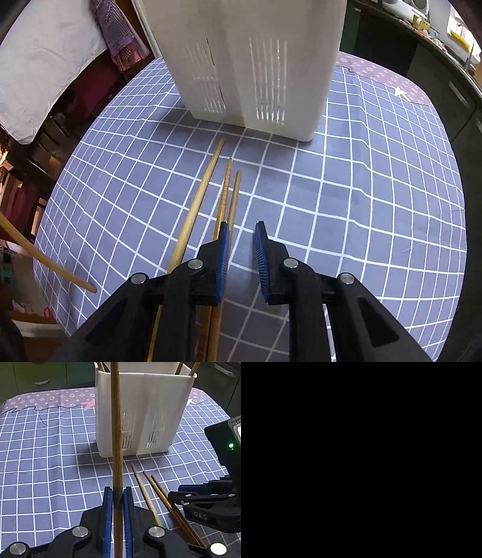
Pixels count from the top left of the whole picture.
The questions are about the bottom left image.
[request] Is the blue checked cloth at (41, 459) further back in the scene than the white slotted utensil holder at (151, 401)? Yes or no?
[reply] yes
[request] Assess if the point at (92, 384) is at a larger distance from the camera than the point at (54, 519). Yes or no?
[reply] yes
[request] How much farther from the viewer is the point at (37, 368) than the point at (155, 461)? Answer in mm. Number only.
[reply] 1128
